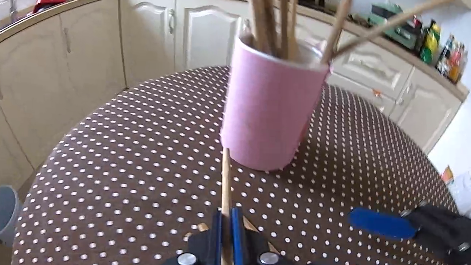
The pink cup at [271, 96] — how wide is it in reality?
7 centimeters
So how far away from us is the pink cup at [271, 96] in this picture?
16 centimeters
